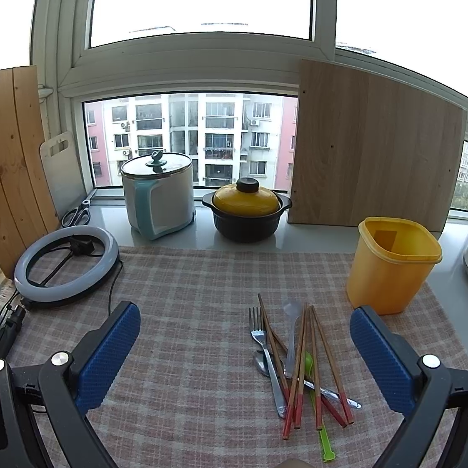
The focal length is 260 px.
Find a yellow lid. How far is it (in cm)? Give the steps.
Pixel: (244, 198)
Edges: (213, 197), (276, 197)
Size in the image = 276 - 213 = 63 px
Physical size ~ 14.1 cm
Depth = focal length * physical size / size in the image = 260 * 14.1 / 63 = 58.2 cm
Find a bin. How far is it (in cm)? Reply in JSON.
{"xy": [397, 239], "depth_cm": 41.8}
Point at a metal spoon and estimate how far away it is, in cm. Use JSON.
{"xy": [258, 358], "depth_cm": 32.3}
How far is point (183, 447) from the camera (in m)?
0.213
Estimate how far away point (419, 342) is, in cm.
33.3
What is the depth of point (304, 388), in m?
0.287
